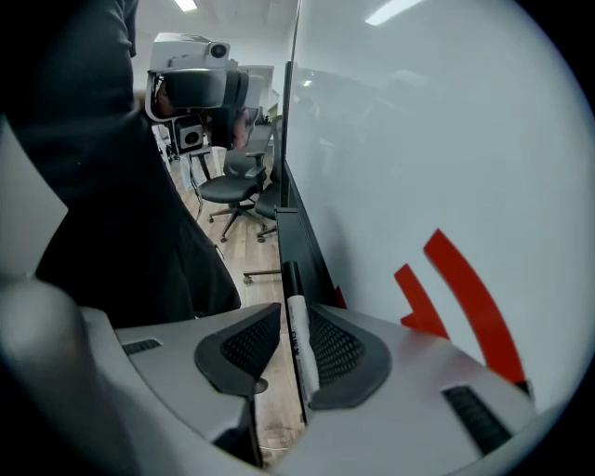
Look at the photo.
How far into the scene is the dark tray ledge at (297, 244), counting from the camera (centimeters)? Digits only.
18.3
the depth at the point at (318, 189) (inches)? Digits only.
6.5
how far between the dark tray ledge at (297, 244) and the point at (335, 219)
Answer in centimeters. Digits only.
7.2
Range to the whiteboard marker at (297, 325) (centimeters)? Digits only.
10.4
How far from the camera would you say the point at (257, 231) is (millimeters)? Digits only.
1372
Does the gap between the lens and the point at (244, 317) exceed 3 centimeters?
yes
